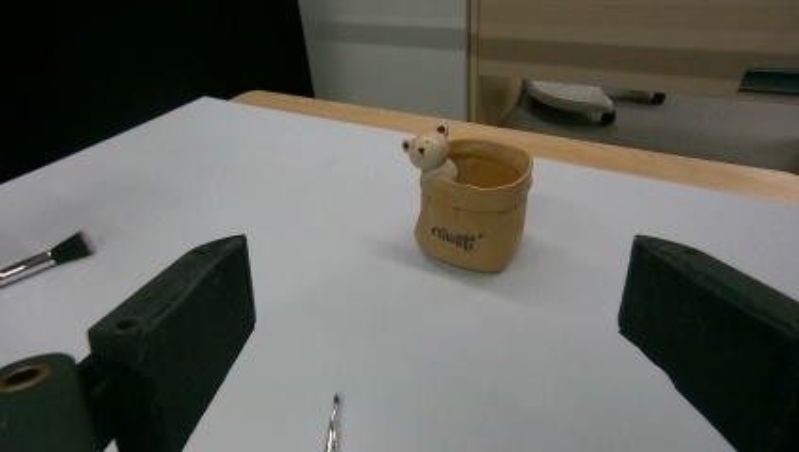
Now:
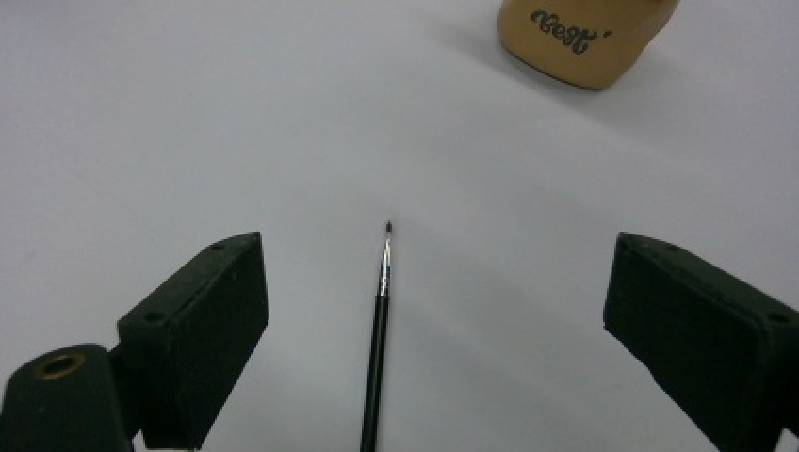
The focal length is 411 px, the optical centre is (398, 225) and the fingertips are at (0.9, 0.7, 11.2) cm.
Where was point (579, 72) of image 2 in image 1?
[475, 262]
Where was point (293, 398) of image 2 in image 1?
out of view
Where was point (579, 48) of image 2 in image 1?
[467, 247]
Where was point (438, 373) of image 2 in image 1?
out of view
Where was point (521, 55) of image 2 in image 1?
[436, 257]
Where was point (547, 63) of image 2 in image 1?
[453, 259]
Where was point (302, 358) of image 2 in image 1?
out of view
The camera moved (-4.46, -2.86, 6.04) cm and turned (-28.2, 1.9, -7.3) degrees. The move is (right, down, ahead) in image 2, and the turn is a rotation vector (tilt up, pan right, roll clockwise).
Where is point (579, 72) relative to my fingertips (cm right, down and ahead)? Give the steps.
Same point in image 1: (475, 262)
Lens distortion: small
Without the rotation = (475, 262) rotated by (28.2, -1.9, 7.3) degrees = (474, 61)
Disparity in x = 474 − 579 = -105 px
Pixels from centre = 474 − 398 = 76 px
Depth = (focal length × move right − pixels from centre × move ahead) / disparity = (411 × (-4.46) − 76 × 6.04) / (-105) = (-1833.06 − 459.04) / (-105) = -2292.1 / (-105) = 21.8 cm
Right of the camera = (x − centre x) × depth / focal length = (579 − 398) × 21.8 / 411 = 9.6 cm
Down from the camera = (y − centre y) × depth / focal length = (72 − 225) × 21.8 / 411 = -8.1 cm
Offset = (right, down, depth) − fingertips = (9.6, -8.1, 21.8) − (0.9, 0.7, 11.2) = (8.7, -8.8, 10.6) cm
Would the fingertips close on that exact spot? no
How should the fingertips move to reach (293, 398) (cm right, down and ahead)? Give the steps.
Same point in image 1: out of view, so can't triangulate
Estimated depth ≈ 16.2 cm
Right of the camera = (x − centre x) × depth / focal length = (293 − 398) × 16.2 / 411 = -4.1 cm
Down from the camera = (y − centre y) × depth / focal length = (398 − 225) × 16.2 / 411 = 6.8 cm
Offset = (right, down, depth) − fingertips = (-4.1, 6.8, 16.2) − (0.9, 0.7, 11.2) = (-5.0, 6.1, 5.0) cm
Would the fingertips close on that exact spot? no
